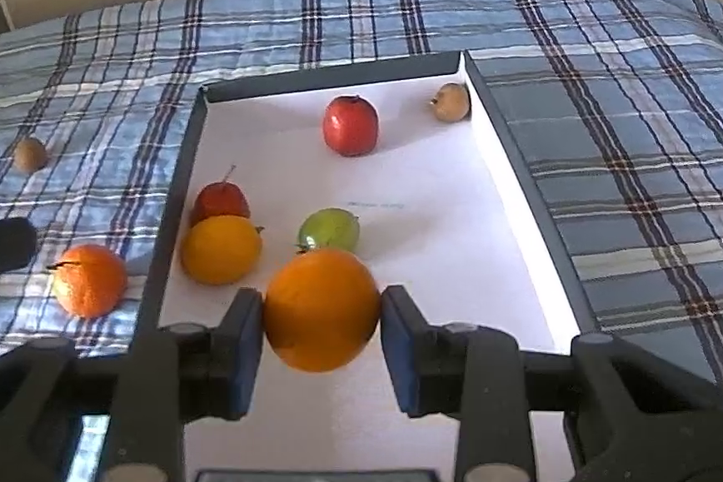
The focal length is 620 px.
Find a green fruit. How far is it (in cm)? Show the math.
Pixel: (329, 229)
Endpoints: (298, 229), (360, 230)
Size in the image = √((360 − 298)² + (230 − 229)²) = 62 px
Actual size ≈ 2.9 cm
Depth = focal length × actual size ÷ size in the image = 620 × 2.9 ÷ 62 = 29.0 cm
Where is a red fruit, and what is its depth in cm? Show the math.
Pixel: (351, 125)
Endpoints: (350, 96), (350, 157)
Size in the image = 157 − 96 = 61 px
Actual size ≈ 3.6 cm
Depth = focal length × actual size ÷ size in the image = 620 × 3.6 ÷ 61 = 36.6 cm
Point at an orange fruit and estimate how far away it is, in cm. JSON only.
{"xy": [221, 250], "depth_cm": 28.8}
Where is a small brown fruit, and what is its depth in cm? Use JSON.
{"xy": [451, 102], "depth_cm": 37.5}
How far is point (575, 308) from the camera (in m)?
0.217
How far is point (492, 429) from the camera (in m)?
0.066
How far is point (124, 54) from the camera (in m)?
0.529
